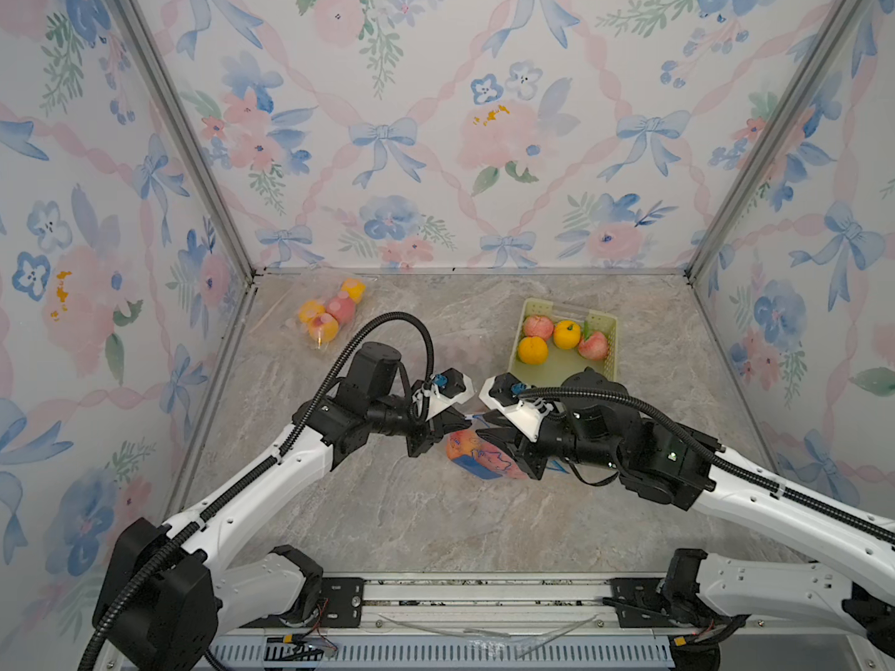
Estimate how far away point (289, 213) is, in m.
1.127
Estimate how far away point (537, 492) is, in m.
0.873
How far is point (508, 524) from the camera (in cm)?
83.5
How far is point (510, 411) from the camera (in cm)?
57.1
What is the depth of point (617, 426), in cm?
49.9
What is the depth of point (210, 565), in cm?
41.6
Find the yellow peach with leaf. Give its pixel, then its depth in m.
(566, 334), 1.040 m
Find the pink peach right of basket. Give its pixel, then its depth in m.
(595, 348), 1.007 m
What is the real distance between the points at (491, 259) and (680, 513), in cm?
71.1
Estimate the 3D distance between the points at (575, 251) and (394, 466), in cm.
71.1
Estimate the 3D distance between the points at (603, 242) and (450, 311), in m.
0.433
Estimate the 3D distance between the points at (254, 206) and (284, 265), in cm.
18.6
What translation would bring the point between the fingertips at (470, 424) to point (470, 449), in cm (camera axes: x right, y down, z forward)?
0.2, 5.2, 4.5
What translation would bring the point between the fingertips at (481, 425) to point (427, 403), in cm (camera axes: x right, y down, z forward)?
-7.7, -4.0, -4.0
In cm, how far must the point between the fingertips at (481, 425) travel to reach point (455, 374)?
9.5
